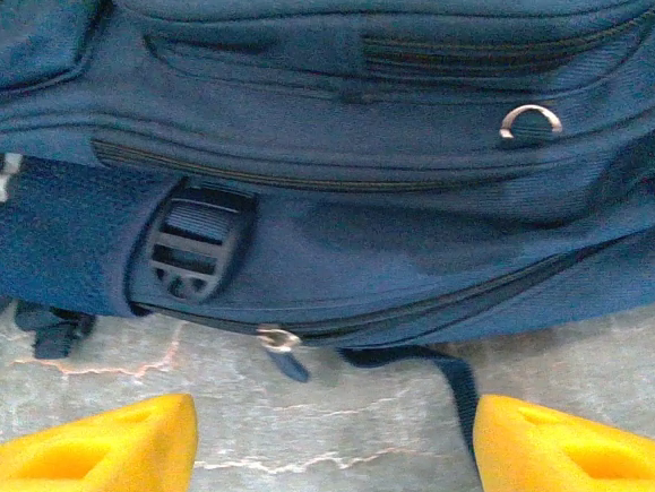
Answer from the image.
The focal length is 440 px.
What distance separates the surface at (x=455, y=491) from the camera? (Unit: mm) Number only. 160
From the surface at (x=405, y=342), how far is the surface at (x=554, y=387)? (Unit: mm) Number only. 71
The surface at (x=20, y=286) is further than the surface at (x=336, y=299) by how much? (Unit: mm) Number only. 39
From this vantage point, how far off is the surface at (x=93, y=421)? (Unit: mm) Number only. 77
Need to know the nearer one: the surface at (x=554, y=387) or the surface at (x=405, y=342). surface at (x=405, y=342)
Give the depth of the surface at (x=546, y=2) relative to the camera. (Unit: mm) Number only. 92
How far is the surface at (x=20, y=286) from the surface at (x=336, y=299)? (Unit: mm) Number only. 128
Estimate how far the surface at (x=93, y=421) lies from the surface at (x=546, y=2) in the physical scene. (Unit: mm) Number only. 121
